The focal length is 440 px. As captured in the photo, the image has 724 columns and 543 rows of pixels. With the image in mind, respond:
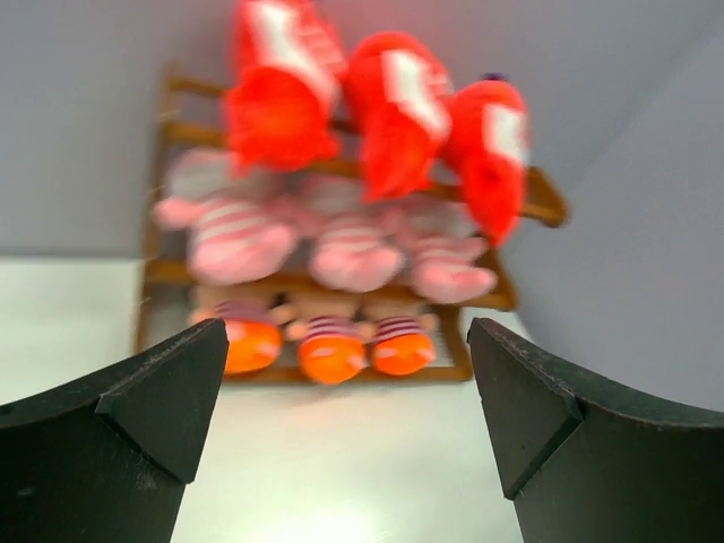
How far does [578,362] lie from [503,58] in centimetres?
56.7

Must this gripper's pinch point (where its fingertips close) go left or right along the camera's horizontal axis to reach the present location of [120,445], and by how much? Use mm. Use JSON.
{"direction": "left", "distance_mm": 42}

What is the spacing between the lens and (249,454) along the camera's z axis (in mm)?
507

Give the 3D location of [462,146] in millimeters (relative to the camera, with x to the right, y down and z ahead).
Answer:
(103, -139, 468)

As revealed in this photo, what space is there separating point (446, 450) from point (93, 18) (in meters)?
0.64

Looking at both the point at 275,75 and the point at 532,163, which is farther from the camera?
the point at 532,163

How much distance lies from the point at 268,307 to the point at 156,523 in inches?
18.17

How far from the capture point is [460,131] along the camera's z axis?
0.47 meters

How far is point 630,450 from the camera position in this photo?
6.1 cm

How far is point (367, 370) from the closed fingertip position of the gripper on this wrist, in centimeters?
48.9

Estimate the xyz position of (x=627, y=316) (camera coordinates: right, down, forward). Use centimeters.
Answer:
(45.6, 6.7, 76.4)

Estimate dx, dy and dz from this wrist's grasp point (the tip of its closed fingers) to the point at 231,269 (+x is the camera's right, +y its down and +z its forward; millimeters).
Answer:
(-121, -24, 271)

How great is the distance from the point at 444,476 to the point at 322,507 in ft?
0.59

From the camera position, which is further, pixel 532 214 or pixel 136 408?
pixel 532 214

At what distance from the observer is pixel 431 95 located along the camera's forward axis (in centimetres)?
43.4

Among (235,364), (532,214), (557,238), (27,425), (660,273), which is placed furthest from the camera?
(557,238)

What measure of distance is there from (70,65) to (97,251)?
0.26 metres

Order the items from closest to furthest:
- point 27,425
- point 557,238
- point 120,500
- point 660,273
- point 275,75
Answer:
1. point 27,425
2. point 120,500
3. point 275,75
4. point 660,273
5. point 557,238

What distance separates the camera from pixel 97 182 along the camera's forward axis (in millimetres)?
513

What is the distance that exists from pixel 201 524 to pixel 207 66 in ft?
1.53

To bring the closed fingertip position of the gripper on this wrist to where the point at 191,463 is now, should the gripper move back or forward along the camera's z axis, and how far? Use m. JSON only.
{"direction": "back", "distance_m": 0.028}

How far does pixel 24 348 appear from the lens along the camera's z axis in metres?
0.48

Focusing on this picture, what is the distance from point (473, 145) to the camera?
0.46 m

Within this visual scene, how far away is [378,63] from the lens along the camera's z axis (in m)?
0.42

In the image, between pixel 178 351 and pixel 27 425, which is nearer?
pixel 27 425

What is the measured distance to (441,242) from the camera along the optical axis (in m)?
0.56

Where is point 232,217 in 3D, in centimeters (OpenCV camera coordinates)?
(-12.9, -5.8, 42.9)
